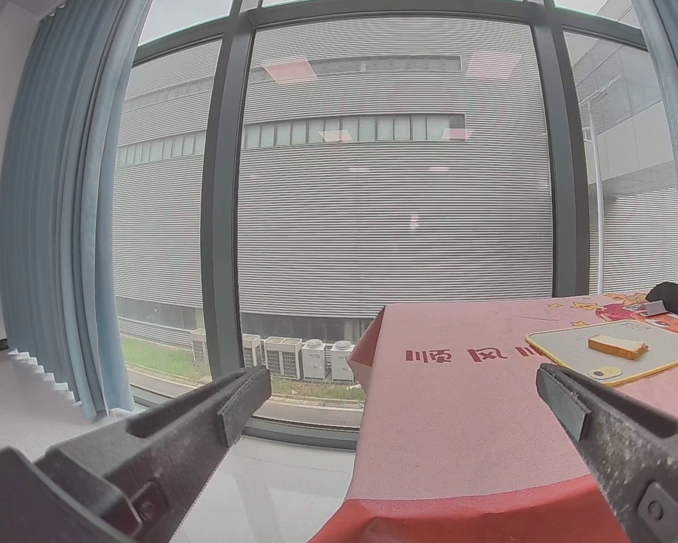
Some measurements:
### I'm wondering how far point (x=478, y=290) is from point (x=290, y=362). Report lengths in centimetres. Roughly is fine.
About 86 cm

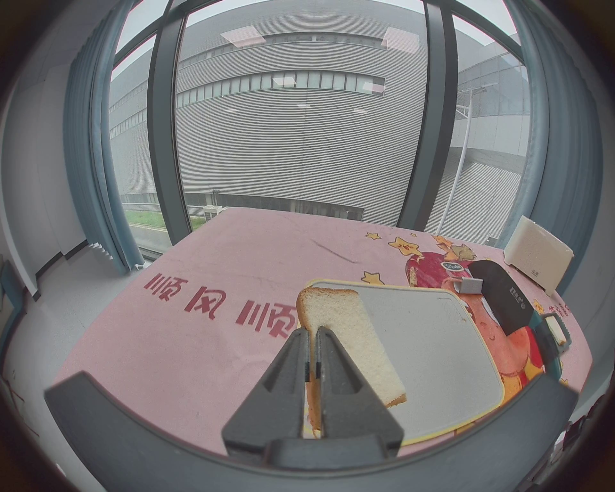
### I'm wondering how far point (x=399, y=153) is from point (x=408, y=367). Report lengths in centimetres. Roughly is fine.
About 82 cm

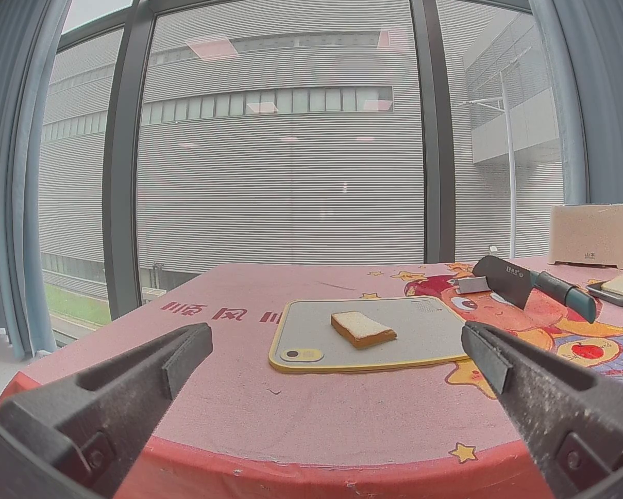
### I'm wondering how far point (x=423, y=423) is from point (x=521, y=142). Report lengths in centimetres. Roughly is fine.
About 124 cm

